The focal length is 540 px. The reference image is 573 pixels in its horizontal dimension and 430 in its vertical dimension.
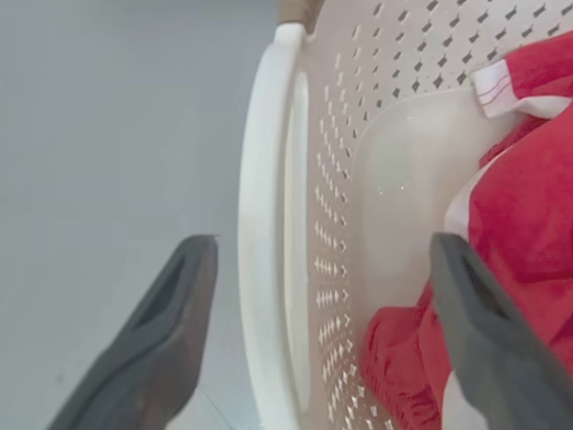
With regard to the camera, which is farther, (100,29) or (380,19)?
(100,29)

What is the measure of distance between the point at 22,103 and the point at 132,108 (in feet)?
0.212

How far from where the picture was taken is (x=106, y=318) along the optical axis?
0.300 metres

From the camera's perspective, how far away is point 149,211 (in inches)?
12.00

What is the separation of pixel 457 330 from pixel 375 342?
0.499 ft

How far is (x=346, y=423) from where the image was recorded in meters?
0.195

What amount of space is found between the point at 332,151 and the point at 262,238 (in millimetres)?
78

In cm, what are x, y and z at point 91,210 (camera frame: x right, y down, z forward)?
(-10.8, -0.3, 30.9)

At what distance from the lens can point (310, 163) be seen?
0.547 ft

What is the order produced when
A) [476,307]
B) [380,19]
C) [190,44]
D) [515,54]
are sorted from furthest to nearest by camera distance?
[190,44], [515,54], [380,19], [476,307]

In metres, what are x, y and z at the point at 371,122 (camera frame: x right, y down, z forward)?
(0.043, -0.047, 0.268)

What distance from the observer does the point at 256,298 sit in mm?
136

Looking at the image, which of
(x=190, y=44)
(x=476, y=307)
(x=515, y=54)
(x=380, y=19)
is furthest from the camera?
(x=190, y=44)

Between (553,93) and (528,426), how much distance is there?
0.709 ft

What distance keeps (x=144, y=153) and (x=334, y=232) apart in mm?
141

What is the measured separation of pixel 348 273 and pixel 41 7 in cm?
24.1

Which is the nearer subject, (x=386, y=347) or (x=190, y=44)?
(x=386, y=347)

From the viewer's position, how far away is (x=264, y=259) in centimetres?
13.7

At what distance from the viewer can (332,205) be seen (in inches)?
8.29

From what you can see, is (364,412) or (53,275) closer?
(364,412)

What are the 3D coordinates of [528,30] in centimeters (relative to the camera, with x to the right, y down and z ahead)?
(11.3, -8.7, 24.2)

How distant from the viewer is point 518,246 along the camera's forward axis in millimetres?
232

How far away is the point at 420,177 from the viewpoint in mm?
277
